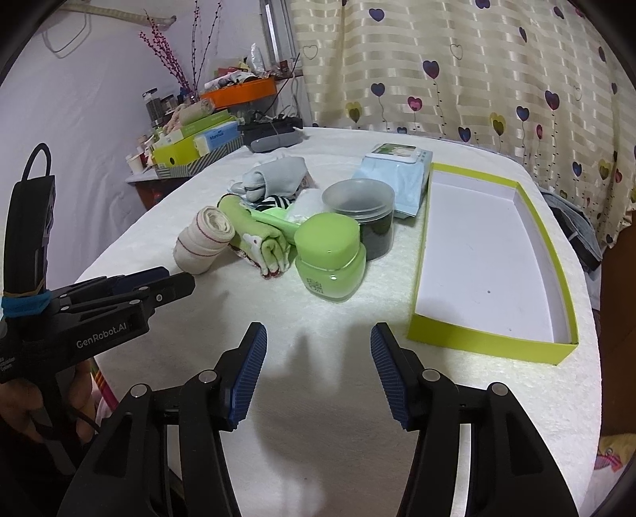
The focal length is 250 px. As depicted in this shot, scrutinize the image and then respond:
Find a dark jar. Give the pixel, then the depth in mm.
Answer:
(367, 214), 201 mm

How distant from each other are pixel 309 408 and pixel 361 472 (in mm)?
58

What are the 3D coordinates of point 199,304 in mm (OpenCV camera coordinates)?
(-119, 39, 228)

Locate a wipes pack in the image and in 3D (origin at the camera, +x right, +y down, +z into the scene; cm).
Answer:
(393, 179), at (8.5, -9.7, 25.0)

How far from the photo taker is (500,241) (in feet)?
0.75

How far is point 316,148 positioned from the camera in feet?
1.69

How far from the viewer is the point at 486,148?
0.57 meters

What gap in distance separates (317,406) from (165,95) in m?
1.45

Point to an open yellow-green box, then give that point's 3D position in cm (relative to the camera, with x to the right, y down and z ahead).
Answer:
(493, 341), at (12.4, 5.3, 13.3)

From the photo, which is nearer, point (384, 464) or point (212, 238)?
point (384, 464)

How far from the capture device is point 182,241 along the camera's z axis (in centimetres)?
22.9

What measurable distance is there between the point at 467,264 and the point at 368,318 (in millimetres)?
119

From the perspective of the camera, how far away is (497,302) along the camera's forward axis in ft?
0.57

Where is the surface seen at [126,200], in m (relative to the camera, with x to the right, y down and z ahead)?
(-0.956, -0.331, 0.921)

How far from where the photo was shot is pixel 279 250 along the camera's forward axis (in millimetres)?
219

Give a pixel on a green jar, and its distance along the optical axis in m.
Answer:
(332, 259), 0.175 m

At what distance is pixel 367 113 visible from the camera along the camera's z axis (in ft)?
2.15

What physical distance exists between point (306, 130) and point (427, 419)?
0.74 m

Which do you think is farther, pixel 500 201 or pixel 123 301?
pixel 500 201

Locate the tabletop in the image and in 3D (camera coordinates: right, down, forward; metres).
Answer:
[338, 397], at (0.015, 0.090, 0.150)

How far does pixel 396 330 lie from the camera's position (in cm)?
18.2

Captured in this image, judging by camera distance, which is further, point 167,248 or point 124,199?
point 124,199
